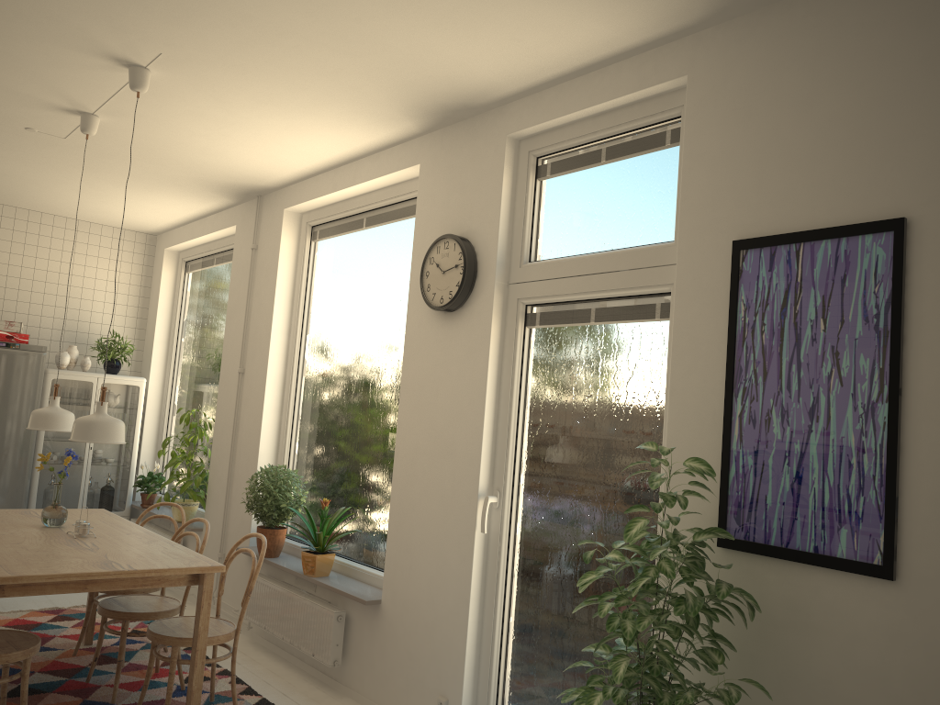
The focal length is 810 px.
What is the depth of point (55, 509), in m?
3.978
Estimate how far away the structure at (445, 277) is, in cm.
387.4
